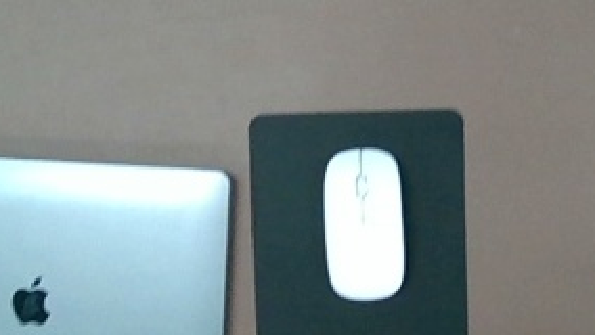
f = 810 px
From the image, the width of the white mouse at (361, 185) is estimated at 2.3 inches.
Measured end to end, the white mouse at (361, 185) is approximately 4.5 inches.
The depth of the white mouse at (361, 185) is 23.7 inches.
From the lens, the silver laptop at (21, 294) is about 24.6 inches away.
